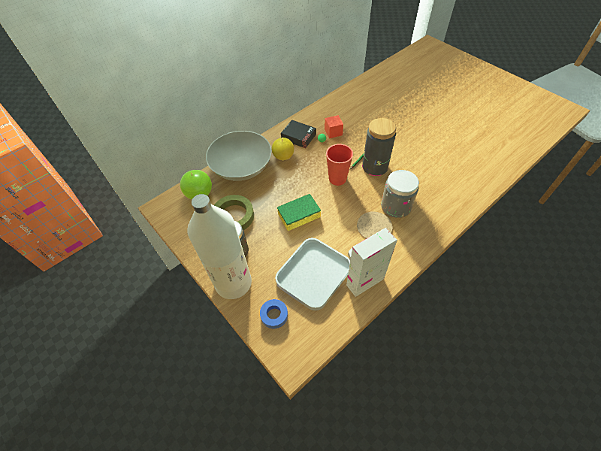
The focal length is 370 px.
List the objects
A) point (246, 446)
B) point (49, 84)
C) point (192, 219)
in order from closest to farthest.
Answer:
point (192, 219) < point (49, 84) < point (246, 446)

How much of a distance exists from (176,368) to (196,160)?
2.833 feet

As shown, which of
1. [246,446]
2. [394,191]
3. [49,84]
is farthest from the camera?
[246,446]

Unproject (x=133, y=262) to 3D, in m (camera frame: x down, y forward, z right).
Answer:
(0.184, 1.845, -0.828)

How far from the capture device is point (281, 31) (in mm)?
1377

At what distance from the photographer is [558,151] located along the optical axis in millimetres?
2183

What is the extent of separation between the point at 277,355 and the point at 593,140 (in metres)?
1.672

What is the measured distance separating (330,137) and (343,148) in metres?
0.168

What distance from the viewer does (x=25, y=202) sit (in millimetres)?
1553

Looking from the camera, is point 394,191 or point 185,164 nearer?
point 394,191

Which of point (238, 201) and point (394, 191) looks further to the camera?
point (238, 201)

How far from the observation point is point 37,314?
170.5 cm

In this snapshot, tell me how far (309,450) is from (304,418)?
0.108 m

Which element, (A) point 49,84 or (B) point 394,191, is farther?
(A) point 49,84

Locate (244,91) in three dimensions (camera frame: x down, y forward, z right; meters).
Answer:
(-0.517, 1.436, -0.216)

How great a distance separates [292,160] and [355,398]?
971mm

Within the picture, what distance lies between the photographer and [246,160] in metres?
1.111

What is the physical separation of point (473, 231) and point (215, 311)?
1.328m

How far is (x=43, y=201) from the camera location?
1604mm

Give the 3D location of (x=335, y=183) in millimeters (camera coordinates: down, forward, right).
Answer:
(-119, 1041, 98)

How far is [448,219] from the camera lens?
97.3cm

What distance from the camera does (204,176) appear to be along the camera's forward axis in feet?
3.269

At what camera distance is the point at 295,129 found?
114.7cm
